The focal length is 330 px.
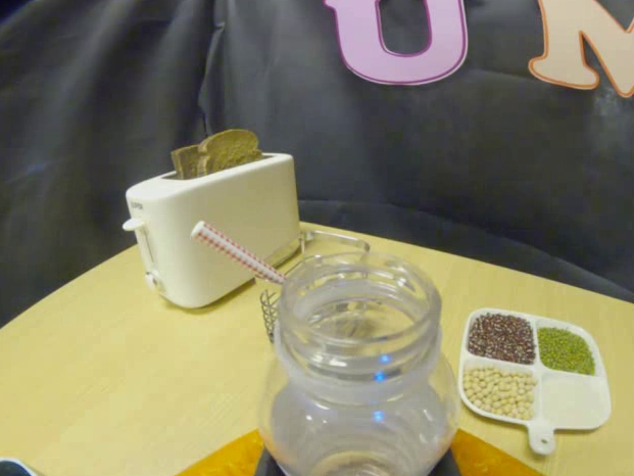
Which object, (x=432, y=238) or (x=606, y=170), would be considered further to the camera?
(x=432, y=238)

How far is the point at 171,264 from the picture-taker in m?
0.359

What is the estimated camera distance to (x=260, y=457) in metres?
0.095

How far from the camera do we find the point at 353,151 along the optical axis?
68.1 cm

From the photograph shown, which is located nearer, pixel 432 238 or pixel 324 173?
pixel 432 238

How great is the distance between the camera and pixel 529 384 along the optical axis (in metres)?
0.209

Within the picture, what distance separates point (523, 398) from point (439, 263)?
0.847 ft

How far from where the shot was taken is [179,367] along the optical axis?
0.297m

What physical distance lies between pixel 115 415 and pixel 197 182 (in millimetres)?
286

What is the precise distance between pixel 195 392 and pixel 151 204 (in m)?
0.223

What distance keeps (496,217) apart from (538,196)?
0.091 metres

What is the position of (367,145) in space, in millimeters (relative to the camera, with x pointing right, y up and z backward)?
(95, 219, -656)

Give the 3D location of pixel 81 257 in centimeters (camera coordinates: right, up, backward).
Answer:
(-60.7, -2.0, -70.4)

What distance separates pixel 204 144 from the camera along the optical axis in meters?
0.395

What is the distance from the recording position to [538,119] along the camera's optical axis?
16.78 inches

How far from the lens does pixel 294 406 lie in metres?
0.082

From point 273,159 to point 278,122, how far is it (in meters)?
0.400

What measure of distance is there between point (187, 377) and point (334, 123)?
1.997 feet

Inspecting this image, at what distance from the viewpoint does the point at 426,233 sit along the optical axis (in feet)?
2.120

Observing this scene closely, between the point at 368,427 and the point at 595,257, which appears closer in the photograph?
the point at 368,427

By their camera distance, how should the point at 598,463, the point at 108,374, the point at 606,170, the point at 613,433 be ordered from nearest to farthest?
the point at 598,463
the point at 613,433
the point at 108,374
the point at 606,170

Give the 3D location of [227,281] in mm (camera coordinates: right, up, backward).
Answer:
(-111, -57, -399)

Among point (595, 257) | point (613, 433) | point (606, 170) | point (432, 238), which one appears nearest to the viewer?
point (613, 433)
